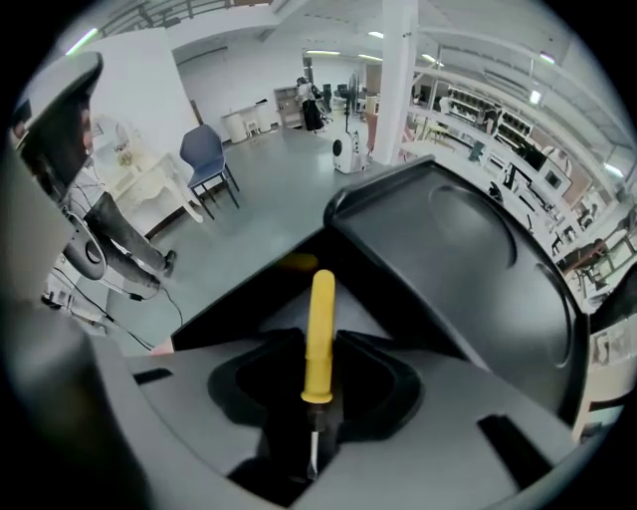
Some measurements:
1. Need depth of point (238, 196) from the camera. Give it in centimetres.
158.5
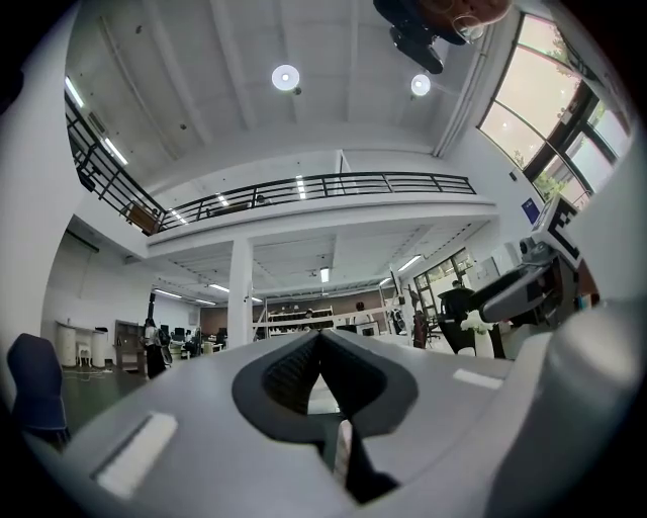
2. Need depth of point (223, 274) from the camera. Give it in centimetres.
393.2
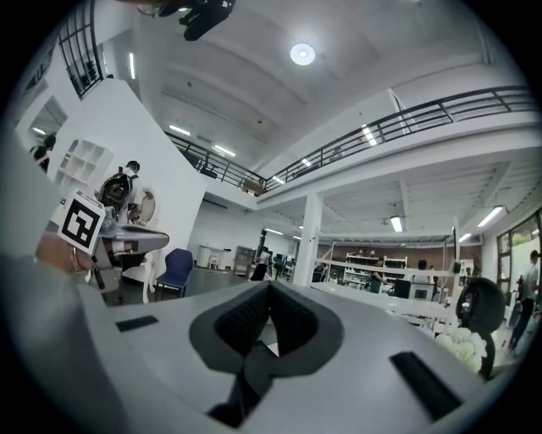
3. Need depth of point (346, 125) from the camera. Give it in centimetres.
401.9
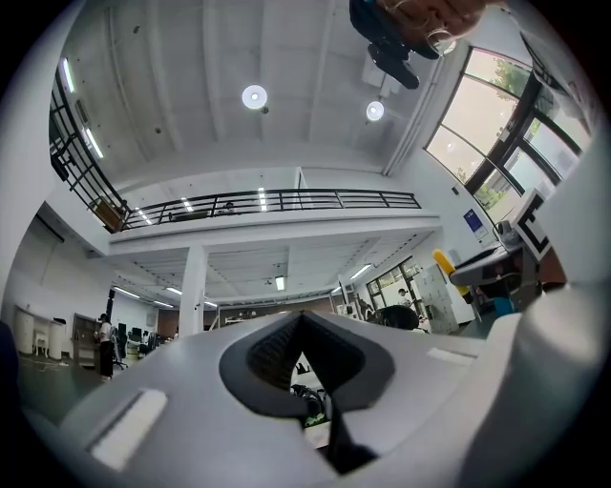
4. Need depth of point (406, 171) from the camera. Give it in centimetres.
390.9
